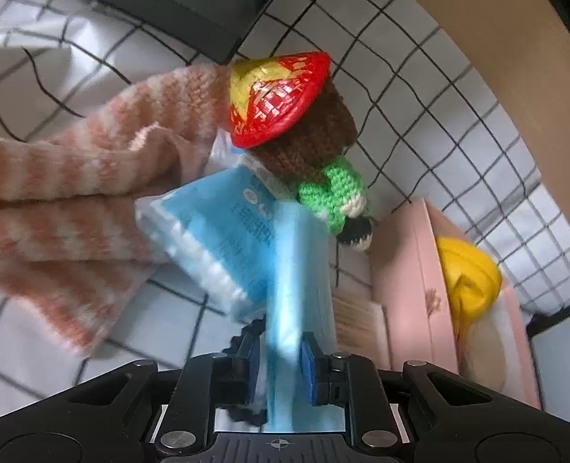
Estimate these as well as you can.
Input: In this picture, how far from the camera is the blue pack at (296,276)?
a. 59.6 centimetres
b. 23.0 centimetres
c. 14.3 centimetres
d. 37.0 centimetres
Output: c
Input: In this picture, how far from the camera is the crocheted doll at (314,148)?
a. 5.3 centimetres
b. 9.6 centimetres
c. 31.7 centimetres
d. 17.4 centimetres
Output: d
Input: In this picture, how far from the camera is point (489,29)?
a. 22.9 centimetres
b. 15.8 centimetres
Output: a
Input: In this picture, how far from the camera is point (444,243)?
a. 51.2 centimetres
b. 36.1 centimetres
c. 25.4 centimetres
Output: c
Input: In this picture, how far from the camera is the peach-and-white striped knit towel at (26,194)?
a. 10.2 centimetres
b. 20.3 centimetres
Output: a
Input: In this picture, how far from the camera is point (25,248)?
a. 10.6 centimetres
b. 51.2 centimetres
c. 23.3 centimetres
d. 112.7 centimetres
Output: a
